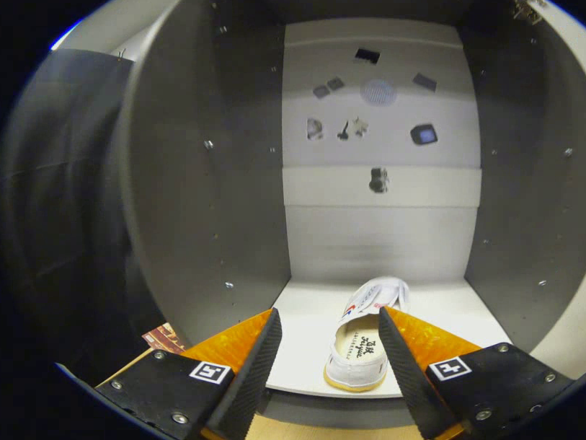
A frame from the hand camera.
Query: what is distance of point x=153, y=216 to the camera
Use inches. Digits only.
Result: 6.0
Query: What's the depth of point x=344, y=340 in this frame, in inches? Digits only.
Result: 7.9
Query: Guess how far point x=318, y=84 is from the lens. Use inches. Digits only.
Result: 13.8
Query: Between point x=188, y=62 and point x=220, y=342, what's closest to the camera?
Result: point x=220, y=342
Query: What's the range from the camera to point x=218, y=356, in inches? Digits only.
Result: 3.6
